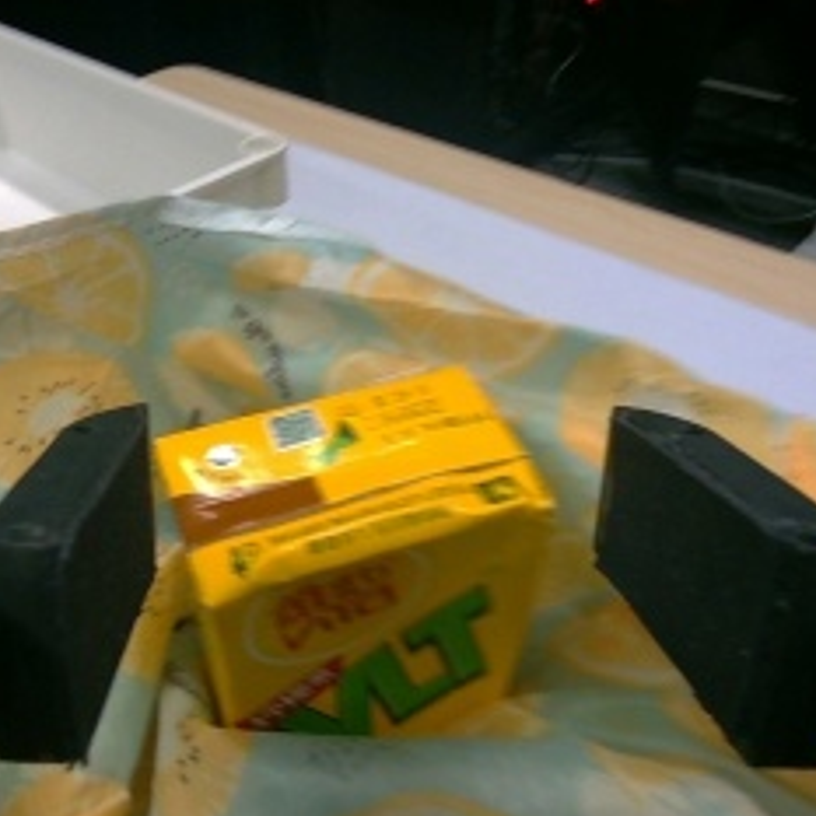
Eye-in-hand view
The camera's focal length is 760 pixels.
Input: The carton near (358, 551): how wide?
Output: 6.4cm.
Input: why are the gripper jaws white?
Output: They aren't, they're black.
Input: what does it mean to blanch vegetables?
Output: boil briefly, then chill in ice water
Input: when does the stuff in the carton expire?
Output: Can't tell, no expiry date is readable in the photo.
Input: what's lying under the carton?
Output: It's on a crumpled cloth with a citrus and kiwi fruit print.
